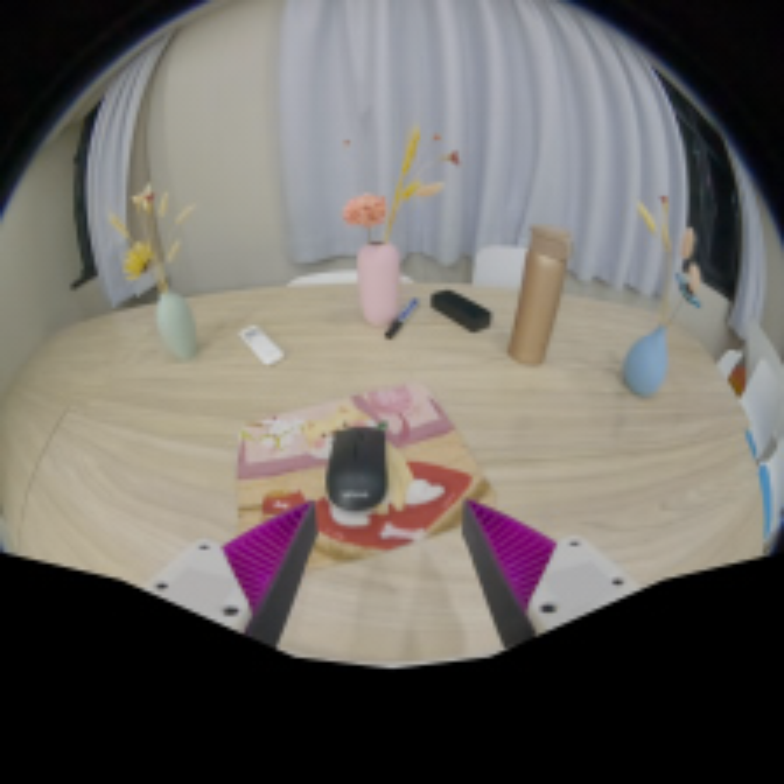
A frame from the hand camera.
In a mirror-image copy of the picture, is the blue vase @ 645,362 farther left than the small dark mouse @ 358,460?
yes
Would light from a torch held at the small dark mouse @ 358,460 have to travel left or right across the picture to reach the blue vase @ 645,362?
right
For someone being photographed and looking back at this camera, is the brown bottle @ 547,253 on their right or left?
left
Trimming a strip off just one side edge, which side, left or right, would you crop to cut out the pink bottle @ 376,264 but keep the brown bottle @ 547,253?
left
